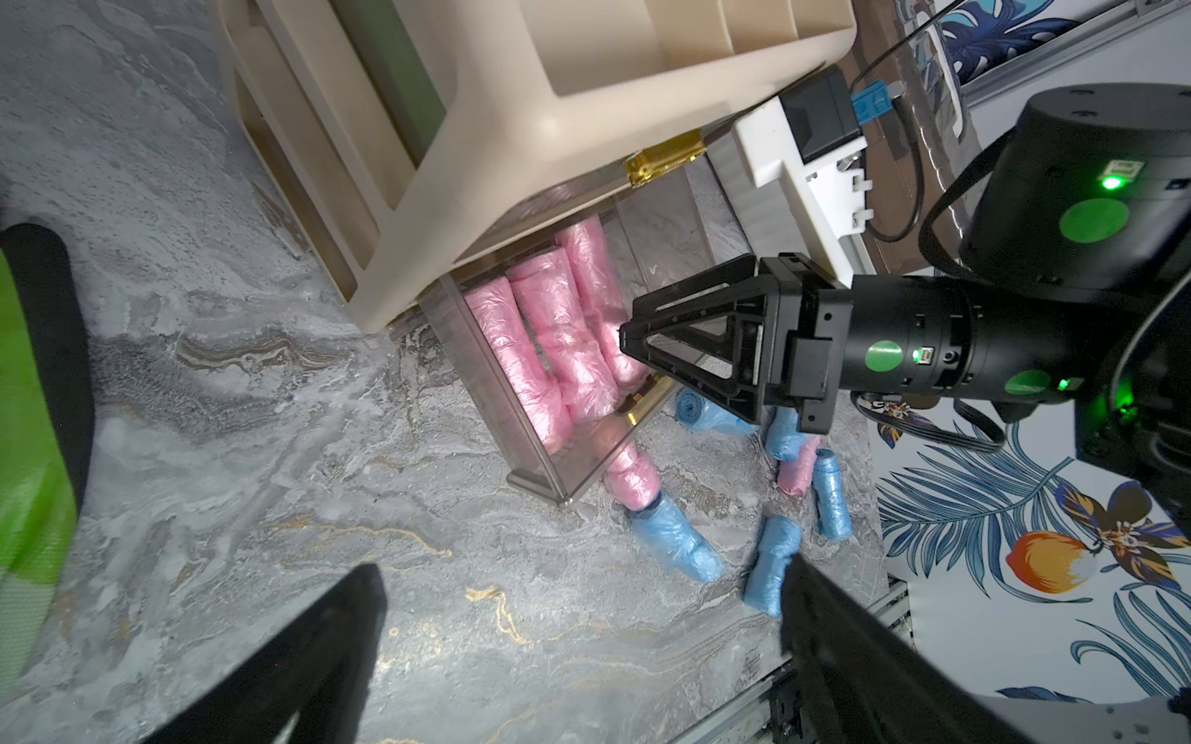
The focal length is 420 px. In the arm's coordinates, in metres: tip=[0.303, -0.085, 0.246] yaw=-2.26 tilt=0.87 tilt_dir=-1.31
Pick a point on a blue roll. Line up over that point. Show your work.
Blue roll: at (667, 535)
Where the gripper would land: (388, 491)
Error right in the image ≈ 0.231 m
Error up in the image ≈ -0.047 m
Image right, in the arm's axes = (cos(yaw), sin(yaw)) = (cos(-2.26), sin(-2.26)) = (-0.636, -0.772)
Image up, in the arm's axes = (-sin(yaw), cos(yaw)) = (0.772, -0.636)
Move = error right × image right + error up × image up = 0.231 × (-0.636, -0.772) + (-0.047) × (0.772, -0.636) = (-0.183, -0.148) m
New position = tip + move = (0.303, -0.085) + (-0.183, -0.148) = (0.120, -0.233) m
Length of the move = √((-0.183)² + (-0.148)²) = 0.235 m
Lined up already (within 0.02 m)? 0.235 ≥ 0.02, so no
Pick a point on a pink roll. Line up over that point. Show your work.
Pink roll: at (490, 301)
Where the gripper would land: (388, 491)
Error right in the image ≈ 0.030 m
Error up in the image ≈ 0.109 m
Image right, in the arm's axes = (cos(yaw), sin(yaw)) = (cos(-2.26), sin(-2.26)) = (-0.636, -0.772)
Image up, in the arm's axes = (-sin(yaw), cos(yaw)) = (0.772, -0.636)
Move = error right × image right + error up × image up = 0.030 × (-0.636, -0.772) + 0.109 × (0.772, -0.636) = (0.065, -0.092) m
New position = tip + move = (0.303, -0.085) + (0.065, -0.092) = (0.368, -0.177) m
Length of the move = √(0.065² + (-0.092)²) = 0.113 m
Lined up already (within 0.02 m)? 0.113 ≥ 0.02, so no
